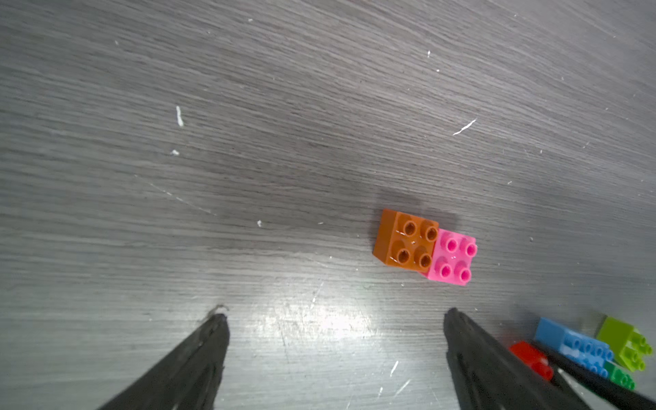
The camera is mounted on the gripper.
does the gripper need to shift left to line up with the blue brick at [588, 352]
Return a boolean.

False

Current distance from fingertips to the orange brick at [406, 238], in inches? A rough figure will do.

3 in

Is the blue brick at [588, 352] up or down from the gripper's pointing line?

Down

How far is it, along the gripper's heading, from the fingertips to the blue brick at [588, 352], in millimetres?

47 mm

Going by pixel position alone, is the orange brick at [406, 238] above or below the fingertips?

Above

